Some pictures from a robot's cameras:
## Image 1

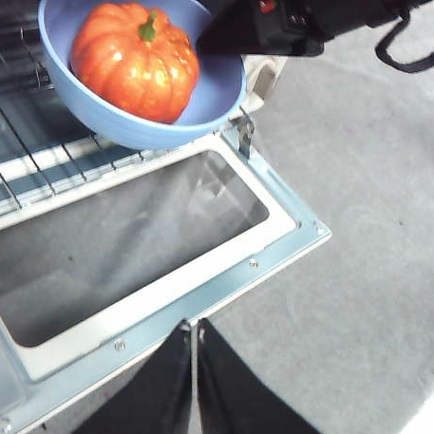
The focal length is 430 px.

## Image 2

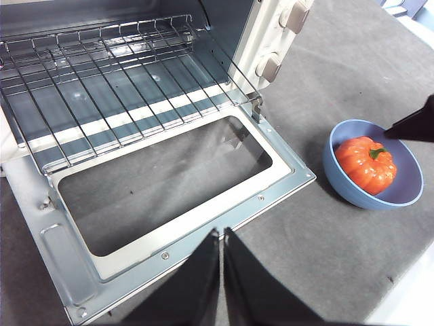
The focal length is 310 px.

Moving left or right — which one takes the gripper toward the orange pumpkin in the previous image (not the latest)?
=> Left.
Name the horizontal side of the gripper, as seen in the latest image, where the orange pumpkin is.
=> Right.
